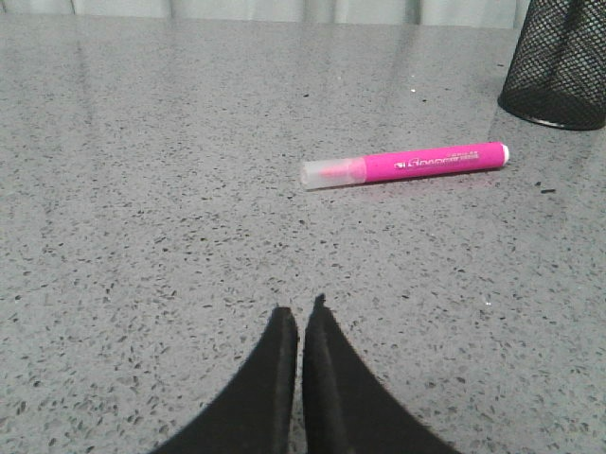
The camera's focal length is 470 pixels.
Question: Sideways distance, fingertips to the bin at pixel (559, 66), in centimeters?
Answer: right 18.4 centimeters

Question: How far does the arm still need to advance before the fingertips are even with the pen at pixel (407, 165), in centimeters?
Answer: 16.0 centimeters

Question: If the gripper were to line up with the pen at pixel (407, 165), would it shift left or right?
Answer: right

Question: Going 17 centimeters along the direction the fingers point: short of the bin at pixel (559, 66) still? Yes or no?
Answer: yes

